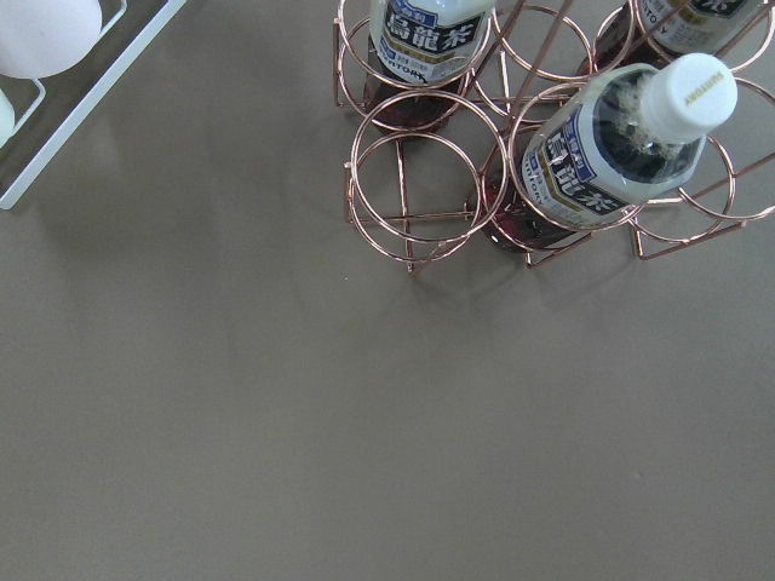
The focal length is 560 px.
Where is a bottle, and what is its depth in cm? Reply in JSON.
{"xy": [623, 144], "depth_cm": 23.7}
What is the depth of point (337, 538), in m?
0.38
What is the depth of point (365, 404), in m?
0.40
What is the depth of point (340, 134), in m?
0.42
